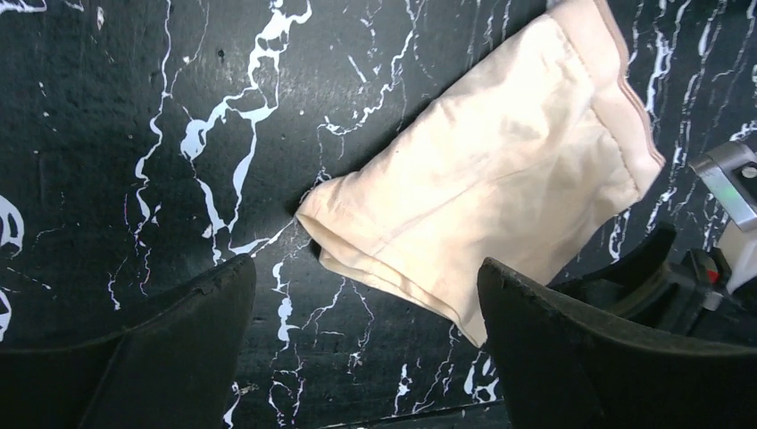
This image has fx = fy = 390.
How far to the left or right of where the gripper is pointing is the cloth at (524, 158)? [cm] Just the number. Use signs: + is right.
+11.0
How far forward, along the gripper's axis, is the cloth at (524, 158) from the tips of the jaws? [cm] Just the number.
12.3
